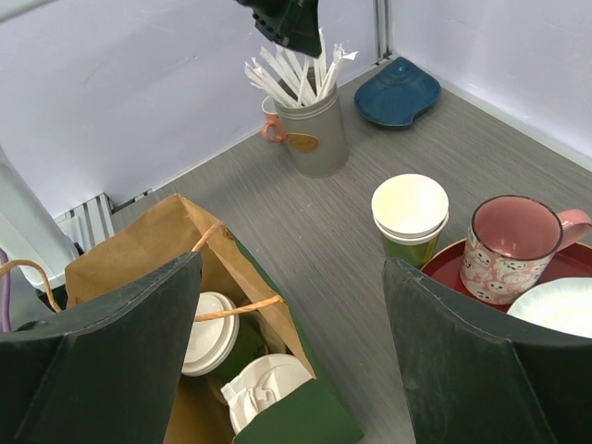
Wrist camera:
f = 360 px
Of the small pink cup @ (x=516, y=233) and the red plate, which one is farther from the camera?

red plate

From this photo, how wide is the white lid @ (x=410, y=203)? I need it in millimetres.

86

